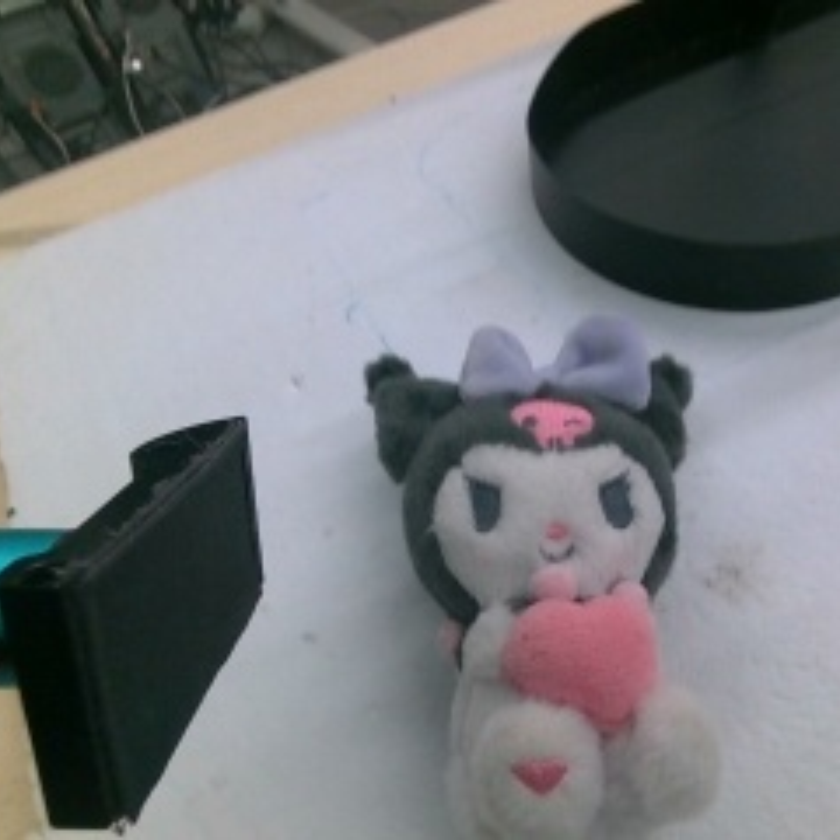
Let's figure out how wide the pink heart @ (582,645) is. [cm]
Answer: Edge to edge, the pink heart @ (582,645) spans 2.8 cm.
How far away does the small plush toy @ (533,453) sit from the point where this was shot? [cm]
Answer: The camera is separated from the small plush toy @ (533,453) by 16.4 cm.
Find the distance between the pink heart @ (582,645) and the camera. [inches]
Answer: The range from the camera to the pink heart @ (582,645) is 5.4 in.
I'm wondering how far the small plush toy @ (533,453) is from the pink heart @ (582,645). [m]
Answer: Taking depth into account, the pink heart @ (582,645) and the small plush toy @ (533,453) are 0.044 m apart.
